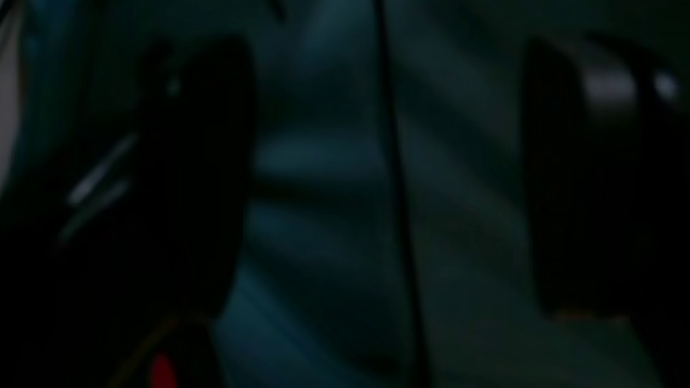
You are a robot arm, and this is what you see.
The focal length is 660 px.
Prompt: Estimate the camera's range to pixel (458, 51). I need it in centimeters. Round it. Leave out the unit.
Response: 23

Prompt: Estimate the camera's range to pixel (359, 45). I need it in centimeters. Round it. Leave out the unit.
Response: 23

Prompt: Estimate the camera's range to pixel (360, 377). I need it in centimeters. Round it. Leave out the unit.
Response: 23

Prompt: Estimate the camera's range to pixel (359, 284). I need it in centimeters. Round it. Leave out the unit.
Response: 23

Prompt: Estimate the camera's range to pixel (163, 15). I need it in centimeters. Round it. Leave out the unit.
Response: 24

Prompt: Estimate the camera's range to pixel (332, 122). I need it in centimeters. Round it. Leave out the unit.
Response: 23

